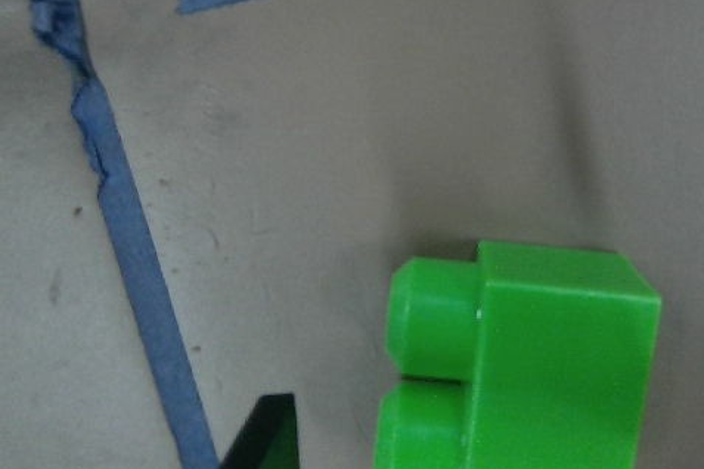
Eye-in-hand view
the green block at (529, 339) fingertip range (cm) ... 2.5
